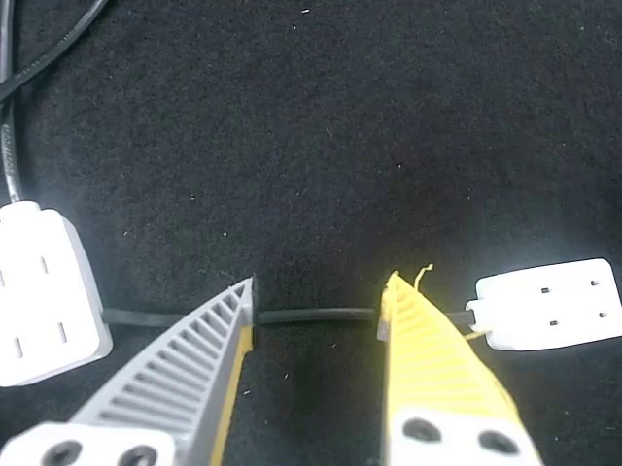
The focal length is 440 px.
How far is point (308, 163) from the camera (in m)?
0.190
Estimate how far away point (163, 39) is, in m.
0.198
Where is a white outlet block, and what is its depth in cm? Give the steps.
Pixel: (39, 302)
Endpoints: (56, 211), (56, 375)
Apparent size = 375 − 211 = 164 px
Real size ≈ 5.4 cm
Depth = focal length × real size / apparent size = 440 × 5.4 / 164 = 14.5 cm
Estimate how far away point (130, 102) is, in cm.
18.6
